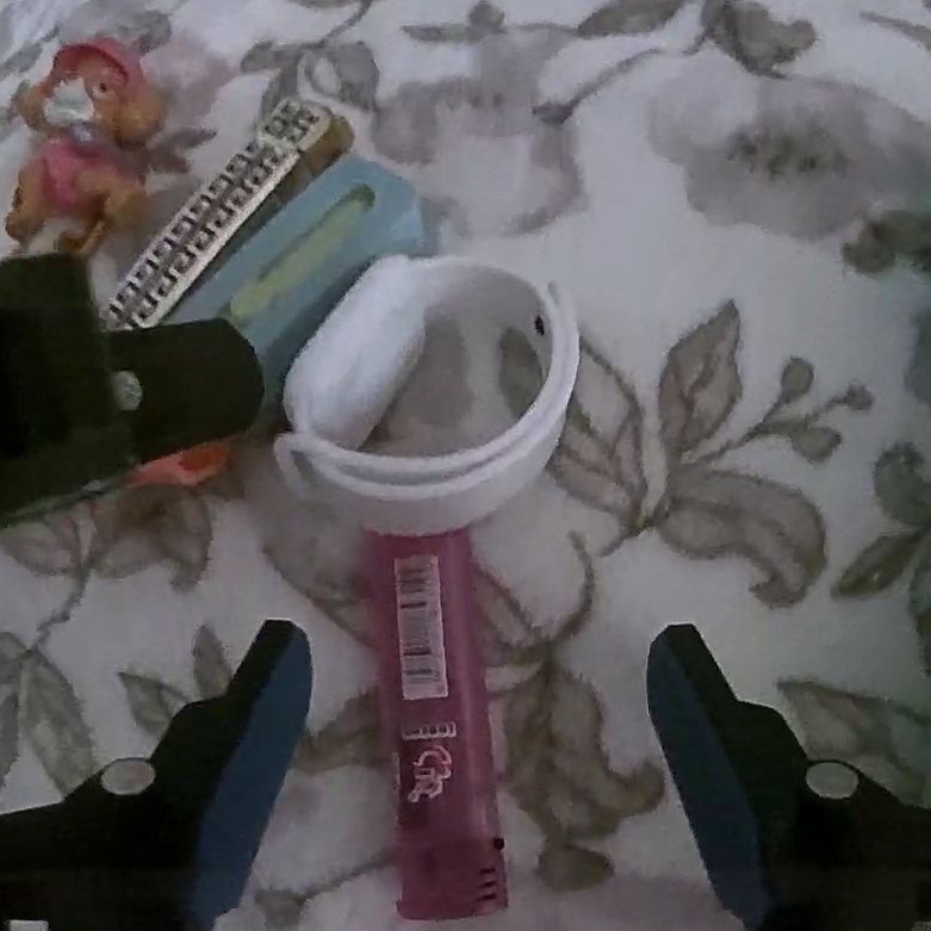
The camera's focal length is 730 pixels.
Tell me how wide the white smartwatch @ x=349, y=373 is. 4.8 cm
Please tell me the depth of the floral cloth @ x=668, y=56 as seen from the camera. 17.7 cm
